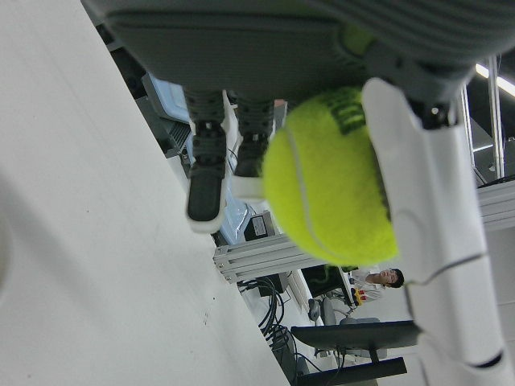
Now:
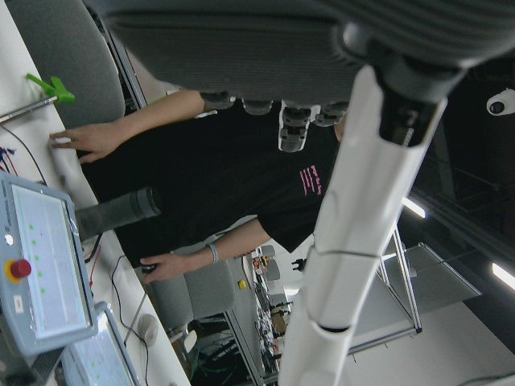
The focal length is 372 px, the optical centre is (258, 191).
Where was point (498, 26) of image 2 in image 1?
on the gripper
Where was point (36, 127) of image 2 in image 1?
out of view
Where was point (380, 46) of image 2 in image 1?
on the gripper
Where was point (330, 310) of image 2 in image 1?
moved
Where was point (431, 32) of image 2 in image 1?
on the gripper
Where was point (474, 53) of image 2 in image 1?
on the gripper
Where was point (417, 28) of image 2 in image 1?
on the gripper
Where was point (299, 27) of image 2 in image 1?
on the gripper
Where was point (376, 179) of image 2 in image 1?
moved
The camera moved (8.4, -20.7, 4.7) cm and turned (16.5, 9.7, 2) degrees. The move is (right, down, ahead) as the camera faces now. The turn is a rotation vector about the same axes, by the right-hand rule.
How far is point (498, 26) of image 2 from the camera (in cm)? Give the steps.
In image 1: it moves with the camera, so can't triangulate
Depth ≈ 6.0 cm
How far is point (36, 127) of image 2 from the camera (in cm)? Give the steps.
In image 1: out of view, so can't triangulate
Depth ≈ 82.8 cm
